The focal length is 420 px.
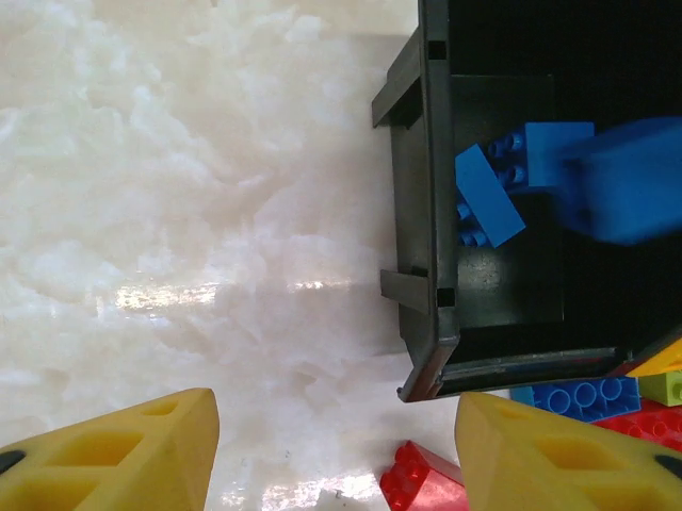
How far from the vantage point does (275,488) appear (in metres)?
0.22

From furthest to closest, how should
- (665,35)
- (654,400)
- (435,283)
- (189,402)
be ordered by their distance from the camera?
(654,400), (665,35), (435,283), (189,402)

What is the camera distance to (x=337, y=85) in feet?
0.73

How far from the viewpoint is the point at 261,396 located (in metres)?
0.22

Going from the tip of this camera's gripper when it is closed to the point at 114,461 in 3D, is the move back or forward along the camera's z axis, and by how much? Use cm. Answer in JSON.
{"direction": "back", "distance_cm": 2.1}

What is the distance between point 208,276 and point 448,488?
0.16m

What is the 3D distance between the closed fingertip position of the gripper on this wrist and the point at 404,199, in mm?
133

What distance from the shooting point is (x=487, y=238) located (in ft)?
0.67

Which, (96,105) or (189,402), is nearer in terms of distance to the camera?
(189,402)

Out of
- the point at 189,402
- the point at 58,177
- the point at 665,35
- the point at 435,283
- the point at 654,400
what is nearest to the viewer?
the point at 189,402

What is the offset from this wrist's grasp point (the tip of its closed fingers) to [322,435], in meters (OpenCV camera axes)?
(-0.007, 0.061, 0.132)

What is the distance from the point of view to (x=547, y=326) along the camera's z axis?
0.24 meters

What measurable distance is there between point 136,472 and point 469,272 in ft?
0.68

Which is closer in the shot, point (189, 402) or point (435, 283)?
point (189, 402)

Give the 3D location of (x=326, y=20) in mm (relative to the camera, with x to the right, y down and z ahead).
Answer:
(-4, -128, 223)

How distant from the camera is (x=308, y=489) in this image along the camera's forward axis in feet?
0.74

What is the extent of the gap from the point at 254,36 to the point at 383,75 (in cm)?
7.1

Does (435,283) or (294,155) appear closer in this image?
(435,283)

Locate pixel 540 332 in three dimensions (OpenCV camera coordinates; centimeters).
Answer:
(11.4, 4.1, 23.0)

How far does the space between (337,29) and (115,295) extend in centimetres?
18.1

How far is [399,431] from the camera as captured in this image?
232 millimetres

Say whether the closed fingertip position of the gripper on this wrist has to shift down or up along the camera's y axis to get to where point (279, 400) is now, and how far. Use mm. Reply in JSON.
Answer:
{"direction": "down", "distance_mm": 41}

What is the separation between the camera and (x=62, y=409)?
0.20 meters

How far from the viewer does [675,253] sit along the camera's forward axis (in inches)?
6.85

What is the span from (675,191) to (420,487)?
16.7 centimetres

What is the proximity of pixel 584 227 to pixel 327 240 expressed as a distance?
0.12 meters

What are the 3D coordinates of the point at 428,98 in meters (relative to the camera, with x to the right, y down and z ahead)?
(0.034, -0.058, 0.150)
